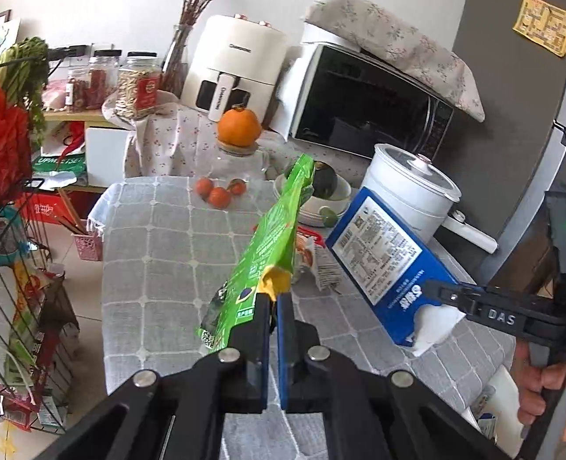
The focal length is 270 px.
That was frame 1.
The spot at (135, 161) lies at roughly fifty-seven centimetres from the camera.
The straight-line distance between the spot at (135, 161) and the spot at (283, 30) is sixty-one centimetres.
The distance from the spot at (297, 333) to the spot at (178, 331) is twenty-four centimetres.
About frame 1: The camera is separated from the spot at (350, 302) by forty-one centimetres.
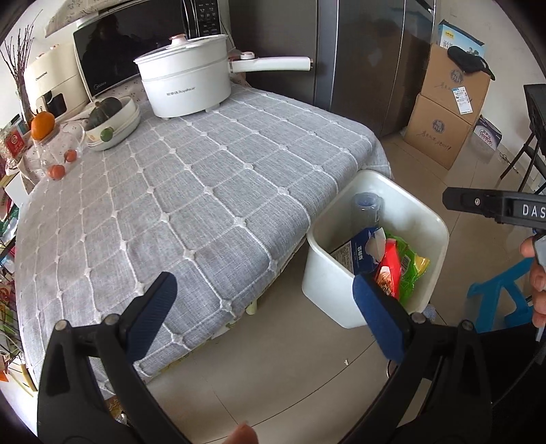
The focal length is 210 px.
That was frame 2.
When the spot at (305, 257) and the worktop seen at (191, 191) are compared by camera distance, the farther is the spot at (305, 257).
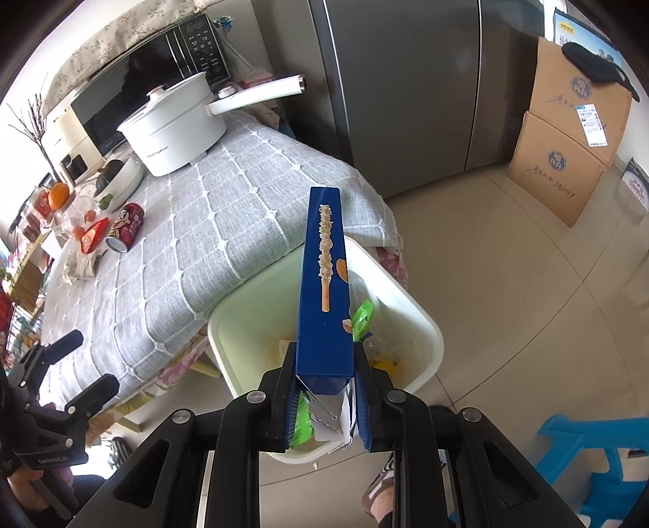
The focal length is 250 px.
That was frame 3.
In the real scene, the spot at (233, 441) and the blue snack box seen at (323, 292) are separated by eight centimetres, point to point.
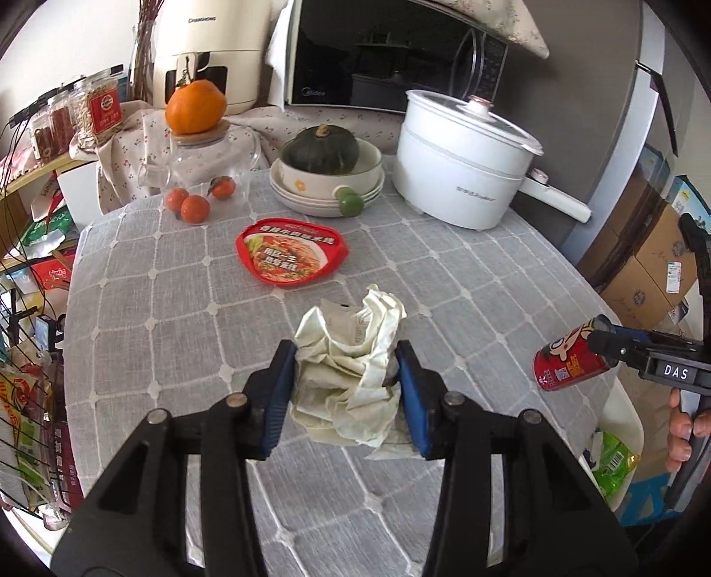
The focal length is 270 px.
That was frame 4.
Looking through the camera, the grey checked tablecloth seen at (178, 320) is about twenty-three centimetres away.
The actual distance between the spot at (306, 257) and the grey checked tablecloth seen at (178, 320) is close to fifteen centimetres.
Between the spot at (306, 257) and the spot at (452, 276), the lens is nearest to the spot at (306, 257).
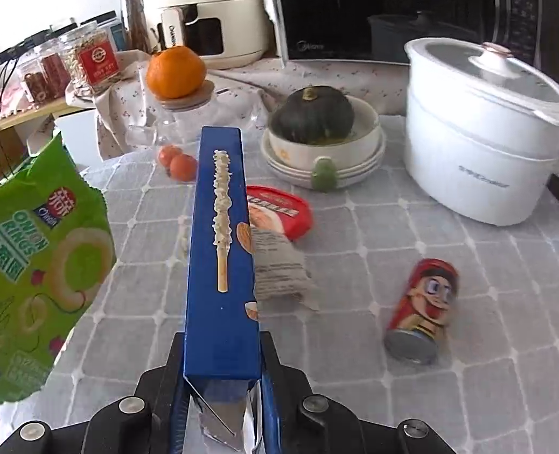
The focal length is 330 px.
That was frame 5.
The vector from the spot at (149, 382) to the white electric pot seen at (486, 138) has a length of thirty-six centimetres.
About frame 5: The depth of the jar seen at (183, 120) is forty-three centimetres.
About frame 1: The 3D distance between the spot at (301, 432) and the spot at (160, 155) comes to sixty-two centimetres.
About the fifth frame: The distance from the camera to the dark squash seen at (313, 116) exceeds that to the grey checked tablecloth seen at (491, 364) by fifteen centimetres.
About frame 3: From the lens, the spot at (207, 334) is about thirty-two centimetres away.
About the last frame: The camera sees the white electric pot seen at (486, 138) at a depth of twenty-nine centimetres.
